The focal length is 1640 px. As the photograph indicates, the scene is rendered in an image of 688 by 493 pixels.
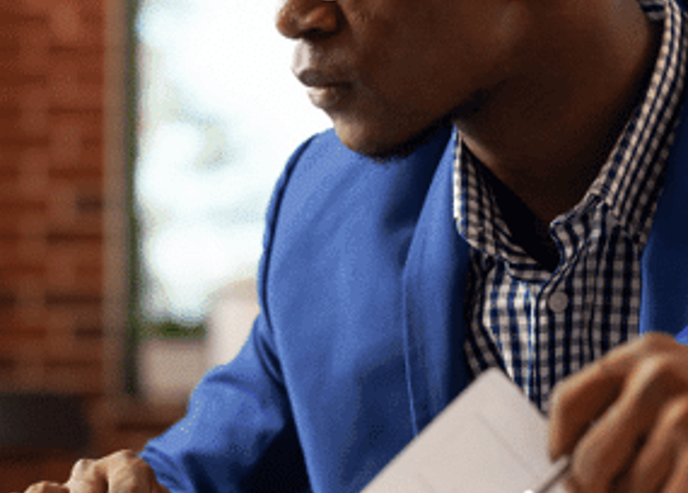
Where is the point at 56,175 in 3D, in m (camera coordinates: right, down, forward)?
(-0.89, -0.22, 5.04)

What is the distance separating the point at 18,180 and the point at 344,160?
386 centimetres

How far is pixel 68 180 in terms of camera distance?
5.05 metres

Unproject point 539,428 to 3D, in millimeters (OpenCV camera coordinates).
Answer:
(87, 81, 731)

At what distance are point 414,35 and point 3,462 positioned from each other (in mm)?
3891

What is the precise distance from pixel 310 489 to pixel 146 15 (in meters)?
3.97

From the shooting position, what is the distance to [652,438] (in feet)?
2.26

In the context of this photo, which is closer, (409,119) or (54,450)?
(409,119)

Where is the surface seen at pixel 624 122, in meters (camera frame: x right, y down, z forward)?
(0.21, -0.10, 1.25)

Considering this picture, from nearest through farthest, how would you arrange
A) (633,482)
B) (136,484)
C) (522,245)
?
1. (633,482)
2. (136,484)
3. (522,245)

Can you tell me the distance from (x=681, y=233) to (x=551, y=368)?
174 millimetres

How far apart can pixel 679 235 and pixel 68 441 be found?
3.77 m

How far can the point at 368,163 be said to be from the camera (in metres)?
1.31

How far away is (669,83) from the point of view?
1.20 m

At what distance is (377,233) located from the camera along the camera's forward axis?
1.23m

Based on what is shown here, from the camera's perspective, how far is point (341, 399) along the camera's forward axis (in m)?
1.18

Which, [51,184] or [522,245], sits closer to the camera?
[522,245]

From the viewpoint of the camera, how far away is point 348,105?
119 cm

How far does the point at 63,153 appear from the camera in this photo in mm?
5049

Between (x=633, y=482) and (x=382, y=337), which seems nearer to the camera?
(x=633, y=482)

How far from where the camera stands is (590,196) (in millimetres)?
1160

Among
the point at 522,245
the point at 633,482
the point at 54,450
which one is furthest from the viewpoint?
the point at 54,450

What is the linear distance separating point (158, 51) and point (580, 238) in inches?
159
